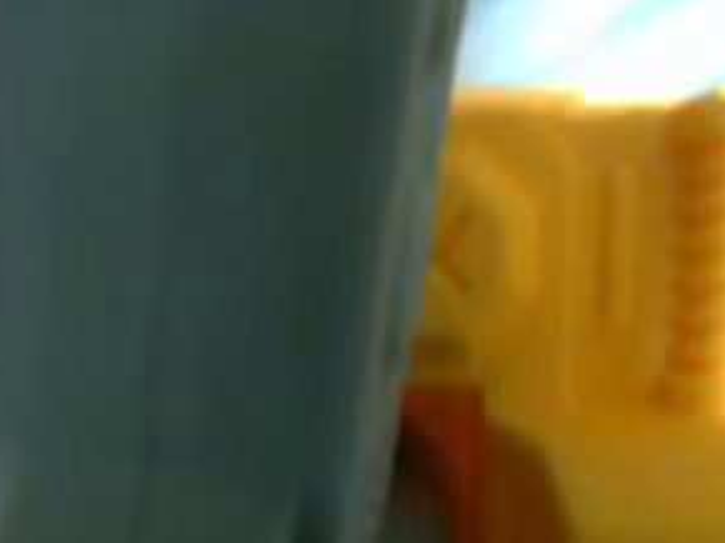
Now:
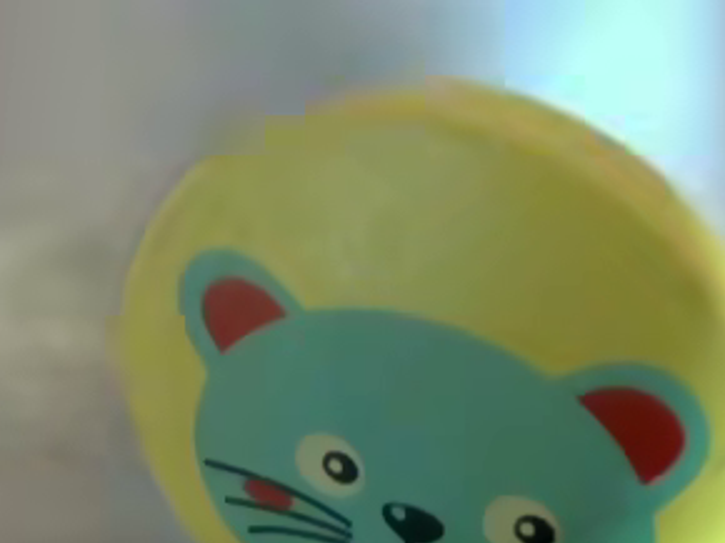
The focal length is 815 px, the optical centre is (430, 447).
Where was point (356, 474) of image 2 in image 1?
moved
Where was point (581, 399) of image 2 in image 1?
moved
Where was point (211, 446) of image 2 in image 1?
moved
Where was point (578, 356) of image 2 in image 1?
moved
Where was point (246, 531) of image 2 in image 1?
moved
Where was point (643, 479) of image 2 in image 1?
moved
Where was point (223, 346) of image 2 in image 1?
moved
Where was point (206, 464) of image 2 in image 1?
moved
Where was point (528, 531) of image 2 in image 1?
moved
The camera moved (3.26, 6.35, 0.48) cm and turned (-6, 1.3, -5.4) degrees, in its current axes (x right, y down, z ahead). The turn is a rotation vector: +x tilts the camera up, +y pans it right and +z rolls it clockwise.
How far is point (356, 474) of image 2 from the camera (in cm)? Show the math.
In image 1: it moved, so can't triangulate
Depth ≈ 7.2 cm
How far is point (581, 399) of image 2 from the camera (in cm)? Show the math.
In image 1: it moved, so can't triangulate
Depth ≈ 6.1 cm
